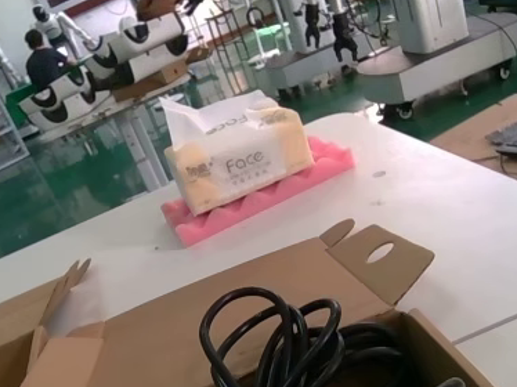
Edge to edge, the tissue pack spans 0.092m.
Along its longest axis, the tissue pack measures 0.160m.
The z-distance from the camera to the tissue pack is 0.623m.
